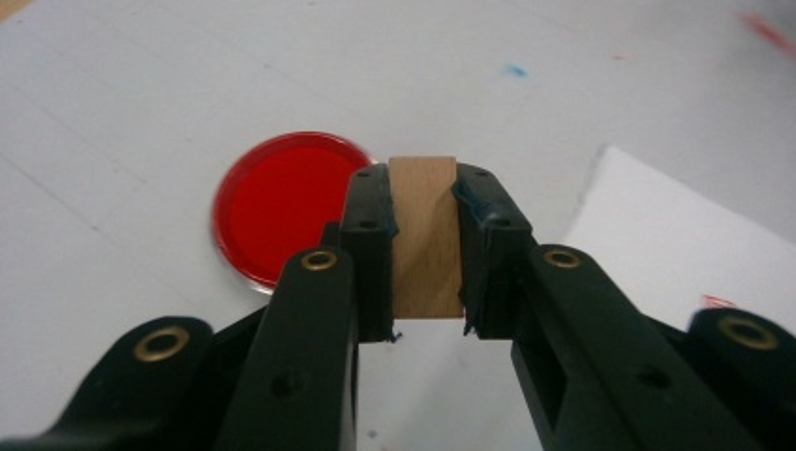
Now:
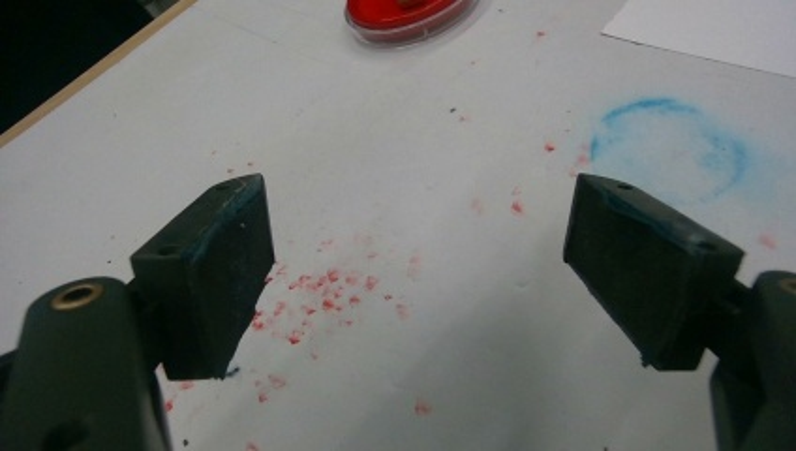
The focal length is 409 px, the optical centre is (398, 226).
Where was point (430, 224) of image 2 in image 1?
out of view
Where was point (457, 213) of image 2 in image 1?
out of view
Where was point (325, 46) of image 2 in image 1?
[181, 260]
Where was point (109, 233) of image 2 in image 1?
out of view
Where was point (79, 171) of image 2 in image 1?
out of view
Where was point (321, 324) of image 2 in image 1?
out of view
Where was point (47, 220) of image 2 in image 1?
out of view
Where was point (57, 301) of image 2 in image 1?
on the gripper
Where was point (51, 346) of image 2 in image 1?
on the gripper
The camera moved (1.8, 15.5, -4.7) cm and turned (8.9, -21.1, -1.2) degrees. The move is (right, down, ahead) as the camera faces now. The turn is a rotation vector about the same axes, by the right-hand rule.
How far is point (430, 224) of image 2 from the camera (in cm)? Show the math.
Match in image 1: out of view, so can't triangulate
Depth by eye ≈ 15.5 cm
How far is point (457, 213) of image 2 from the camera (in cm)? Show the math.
Match in image 1: out of view, so can't triangulate
Depth by eye ≈ 15.4 cm
